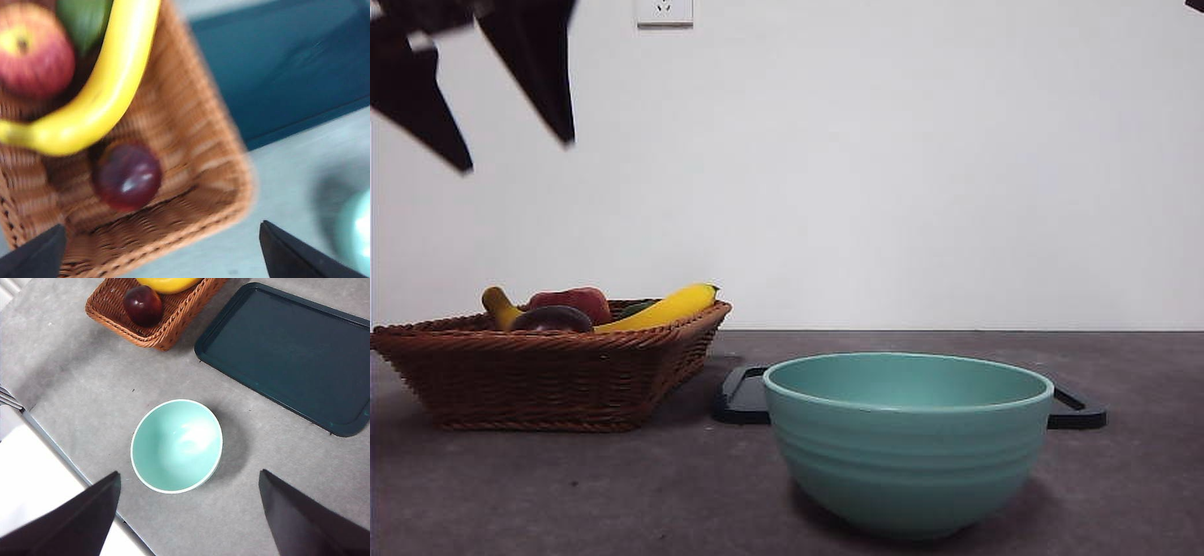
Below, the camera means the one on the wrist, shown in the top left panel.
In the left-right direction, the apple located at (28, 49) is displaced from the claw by 11 cm to the left.
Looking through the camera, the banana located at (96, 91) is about 26 cm away.
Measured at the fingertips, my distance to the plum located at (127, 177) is 11 cm.
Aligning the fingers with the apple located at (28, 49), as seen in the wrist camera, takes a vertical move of 7 cm up.
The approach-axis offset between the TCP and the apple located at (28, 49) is 14 cm.
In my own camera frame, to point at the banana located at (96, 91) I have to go up.
